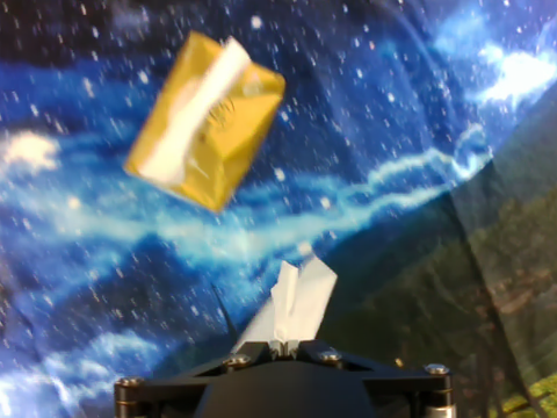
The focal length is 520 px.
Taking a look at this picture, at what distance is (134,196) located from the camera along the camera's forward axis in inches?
19.36

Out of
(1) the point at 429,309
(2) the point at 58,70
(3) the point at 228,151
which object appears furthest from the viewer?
(1) the point at 429,309

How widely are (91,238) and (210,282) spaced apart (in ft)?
0.386

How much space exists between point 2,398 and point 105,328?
0.373ft

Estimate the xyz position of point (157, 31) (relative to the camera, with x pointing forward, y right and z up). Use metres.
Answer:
(0.489, -0.112, 0.163)

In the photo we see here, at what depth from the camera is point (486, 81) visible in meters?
0.513

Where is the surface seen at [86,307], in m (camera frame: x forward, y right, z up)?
(0.492, -0.179, -0.091)

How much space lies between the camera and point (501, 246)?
20.42 inches

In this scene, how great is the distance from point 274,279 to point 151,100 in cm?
20.4

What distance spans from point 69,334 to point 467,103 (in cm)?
43.9

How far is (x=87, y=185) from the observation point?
1.603 feet

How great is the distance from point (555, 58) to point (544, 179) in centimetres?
11.9

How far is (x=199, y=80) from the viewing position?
17.10 inches

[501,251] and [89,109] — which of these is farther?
[501,251]

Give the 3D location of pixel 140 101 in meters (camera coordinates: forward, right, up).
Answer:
(0.490, -0.127, 0.099)

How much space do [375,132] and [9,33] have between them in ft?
1.138

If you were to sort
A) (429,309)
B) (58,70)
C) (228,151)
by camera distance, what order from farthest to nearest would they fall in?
(429,309), (58,70), (228,151)

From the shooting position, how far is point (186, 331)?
500mm

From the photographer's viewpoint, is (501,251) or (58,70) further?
(501,251)

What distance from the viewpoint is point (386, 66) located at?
50.5cm

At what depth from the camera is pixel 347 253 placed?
50.8cm

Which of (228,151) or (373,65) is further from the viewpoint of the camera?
(373,65)

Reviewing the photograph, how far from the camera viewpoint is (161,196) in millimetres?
494
